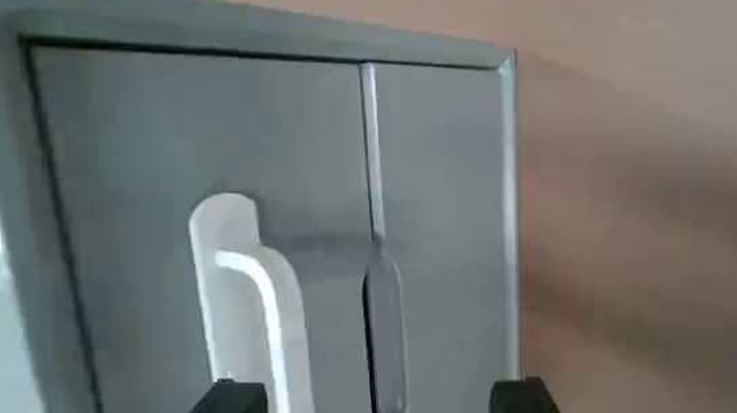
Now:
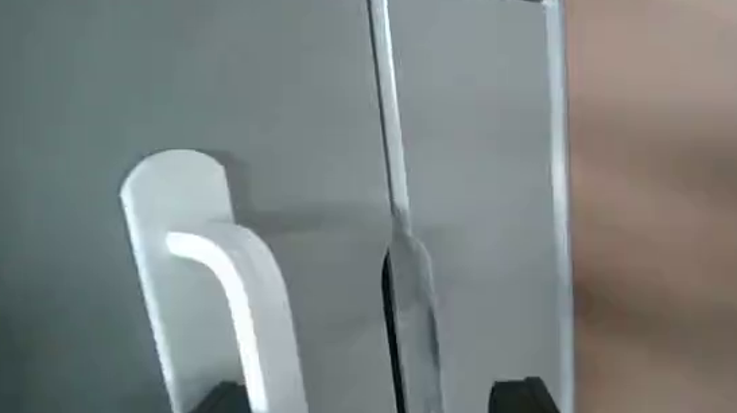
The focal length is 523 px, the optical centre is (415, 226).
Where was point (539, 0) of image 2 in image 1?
[495, 69]
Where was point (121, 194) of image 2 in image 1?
[189, 223]
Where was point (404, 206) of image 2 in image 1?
[381, 232]
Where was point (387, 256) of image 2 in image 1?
[367, 272]
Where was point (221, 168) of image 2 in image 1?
[254, 205]
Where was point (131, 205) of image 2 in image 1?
[195, 231]
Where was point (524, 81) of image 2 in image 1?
[482, 133]
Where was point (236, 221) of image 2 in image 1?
[263, 243]
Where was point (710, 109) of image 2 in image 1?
[628, 162]
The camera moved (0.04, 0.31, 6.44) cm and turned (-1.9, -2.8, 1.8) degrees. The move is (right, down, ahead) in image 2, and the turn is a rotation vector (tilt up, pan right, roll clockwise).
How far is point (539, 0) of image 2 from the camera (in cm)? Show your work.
Match in image 1: (495, 69)
Lens distortion: small
Without the rotation = (495, 69) rotated by (1.9, 2.8, -1.8) degrees = (517, 46)
Disparity in y = 46 - 0 = 46 px
Pixels from centre = 46 - 226 = -180 px
Depth = (focal length * move down - pixels from centre * move ahead) / disparity = (523 * 0.31 - (-180) * 6.44) / 46 = (162.13 - (-1159.2)) / 46 = 1321.33 / 46 = 28.7 cm
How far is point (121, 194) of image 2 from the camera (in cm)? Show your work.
Match in image 1: (189, 223)
Lens distortion: small
Without the rotation = (189, 223) rotated by (1.9, 2.8, -1.8) degrees = (218, 212)
Disparity in x = 218 - 121 = 97 px
Pixels from centre = 218 - 415 = -197 px
Depth = (focal length * move right - pixels from centre * move ahead) / disparity = (523 * 0.04 - (-197) * 6.44) / 97 = (20.92 - (-1268.68)) / 97 = 1289.6 / 97 = 13.3 cm
